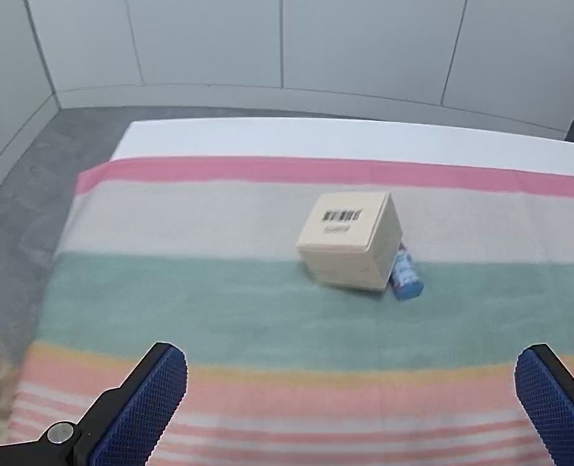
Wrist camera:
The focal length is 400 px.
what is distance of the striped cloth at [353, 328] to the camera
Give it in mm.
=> It's roughly 256 mm from the lens.
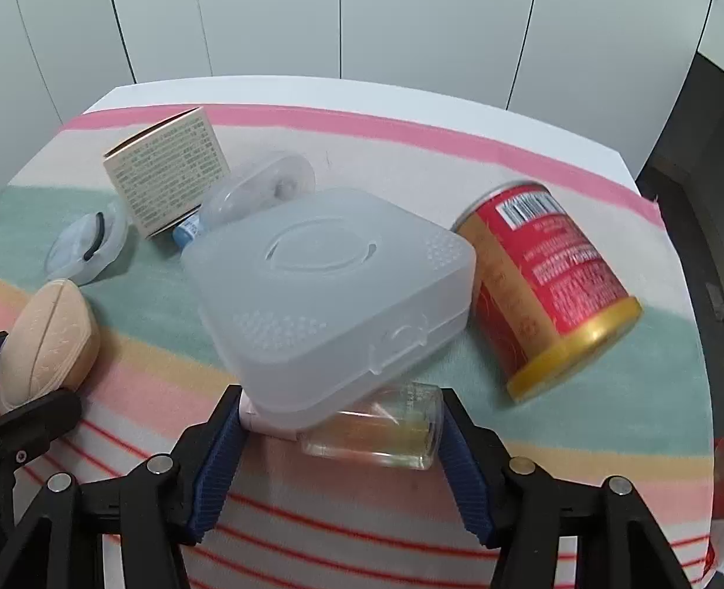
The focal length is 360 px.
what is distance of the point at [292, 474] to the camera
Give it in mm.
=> It's roughly 109 mm from the lens.
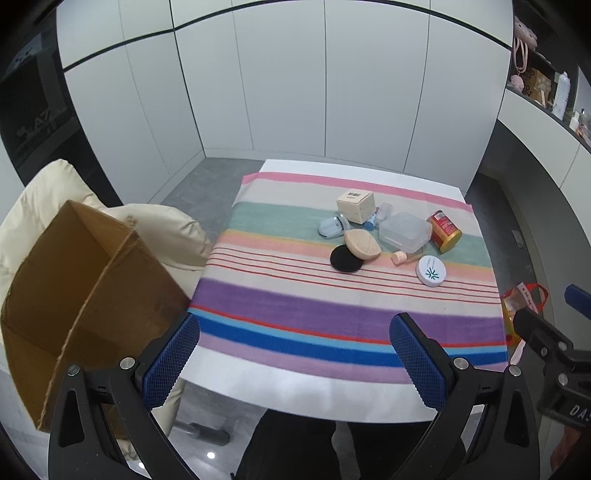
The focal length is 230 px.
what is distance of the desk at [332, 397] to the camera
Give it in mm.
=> It's roughly 244 mm from the lens.
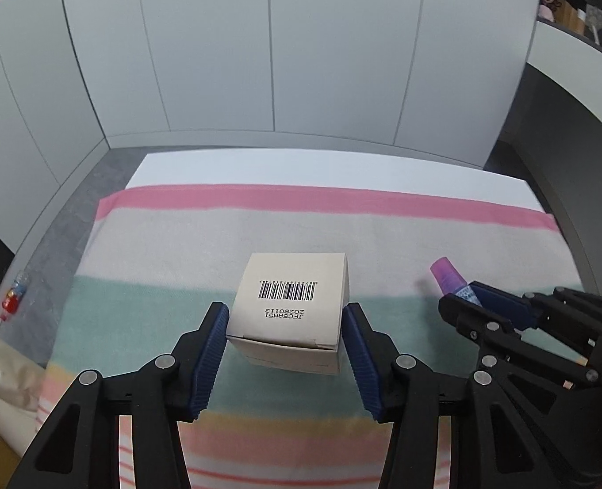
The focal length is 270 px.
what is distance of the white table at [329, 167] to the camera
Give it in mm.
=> It's roughly 275 mm from the lens.
